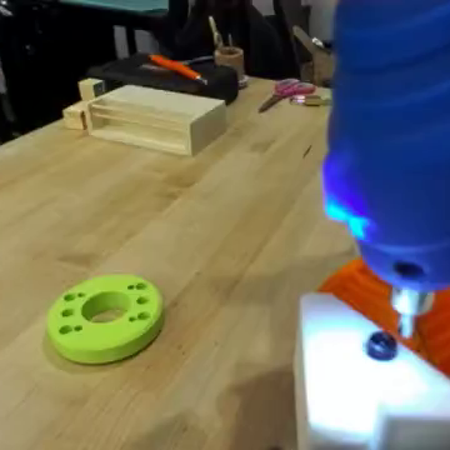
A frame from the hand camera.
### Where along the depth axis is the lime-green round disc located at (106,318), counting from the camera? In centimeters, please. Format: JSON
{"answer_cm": 38.1}

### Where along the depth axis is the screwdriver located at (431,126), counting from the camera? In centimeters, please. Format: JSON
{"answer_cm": 9.8}

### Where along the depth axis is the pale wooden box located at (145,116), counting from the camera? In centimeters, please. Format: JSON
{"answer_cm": 67.8}

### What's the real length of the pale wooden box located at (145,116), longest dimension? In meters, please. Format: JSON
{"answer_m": 0.212}

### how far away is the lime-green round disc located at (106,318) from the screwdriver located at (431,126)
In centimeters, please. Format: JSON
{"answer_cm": 34.7}

